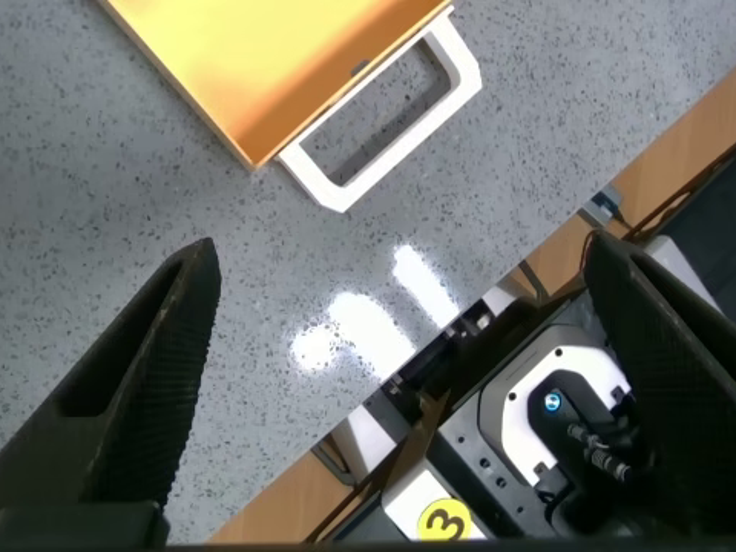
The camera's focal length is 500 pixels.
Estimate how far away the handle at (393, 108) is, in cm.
34.0
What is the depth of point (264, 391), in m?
0.36
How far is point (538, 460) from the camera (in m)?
0.46
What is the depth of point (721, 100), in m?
1.37
